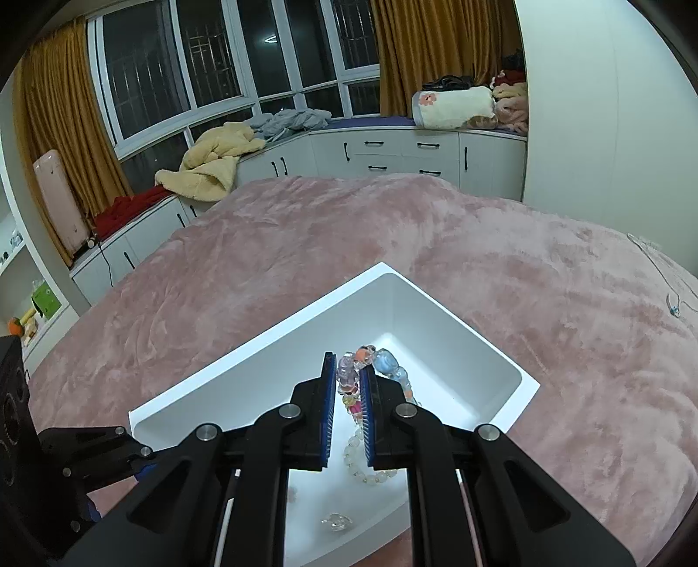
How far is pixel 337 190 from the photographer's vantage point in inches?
24.92

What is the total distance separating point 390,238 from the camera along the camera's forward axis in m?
0.42

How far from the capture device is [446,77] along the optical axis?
102.5cm

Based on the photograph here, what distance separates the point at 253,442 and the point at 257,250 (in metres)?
0.53

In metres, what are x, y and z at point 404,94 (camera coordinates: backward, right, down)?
(-1.526, 0.399, -1.413)

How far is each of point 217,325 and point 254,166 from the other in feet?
4.45

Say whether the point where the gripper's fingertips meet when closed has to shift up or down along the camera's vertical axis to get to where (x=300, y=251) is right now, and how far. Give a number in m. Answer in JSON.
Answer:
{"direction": "up", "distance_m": 0.100}

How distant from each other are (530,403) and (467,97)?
138.0 centimetres

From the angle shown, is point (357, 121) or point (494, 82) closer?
point (494, 82)

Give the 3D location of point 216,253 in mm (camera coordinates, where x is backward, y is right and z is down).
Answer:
(-584, -316, -89)

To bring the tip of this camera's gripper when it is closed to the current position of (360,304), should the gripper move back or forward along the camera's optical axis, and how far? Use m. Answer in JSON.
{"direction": "forward", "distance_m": 0.123}

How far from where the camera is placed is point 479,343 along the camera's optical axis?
0.19 m

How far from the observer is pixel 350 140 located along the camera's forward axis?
1559 mm

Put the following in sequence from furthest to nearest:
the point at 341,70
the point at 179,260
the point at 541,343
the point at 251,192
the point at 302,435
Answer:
the point at 341,70, the point at 251,192, the point at 179,260, the point at 541,343, the point at 302,435

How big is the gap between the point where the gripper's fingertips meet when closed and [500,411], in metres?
0.11

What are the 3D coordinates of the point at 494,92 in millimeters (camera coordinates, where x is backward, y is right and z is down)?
(-946, 755, -1022)

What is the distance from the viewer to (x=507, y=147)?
103.7 centimetres

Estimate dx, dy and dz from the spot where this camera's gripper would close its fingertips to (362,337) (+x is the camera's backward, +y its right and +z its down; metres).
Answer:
(-0.159, 0.014, 0.015)

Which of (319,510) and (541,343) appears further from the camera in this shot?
(541,343)

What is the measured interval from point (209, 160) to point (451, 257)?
1431 mm

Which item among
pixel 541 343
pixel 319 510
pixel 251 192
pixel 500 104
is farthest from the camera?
pixel 500 104

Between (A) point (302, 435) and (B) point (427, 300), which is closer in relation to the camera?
(A) point (302, 435)

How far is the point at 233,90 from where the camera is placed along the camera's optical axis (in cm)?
164.0

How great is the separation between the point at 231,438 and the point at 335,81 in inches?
101.69

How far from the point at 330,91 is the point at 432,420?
8.763ft

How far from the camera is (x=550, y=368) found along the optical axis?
24.6 cm

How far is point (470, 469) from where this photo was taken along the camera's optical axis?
0.204 feet
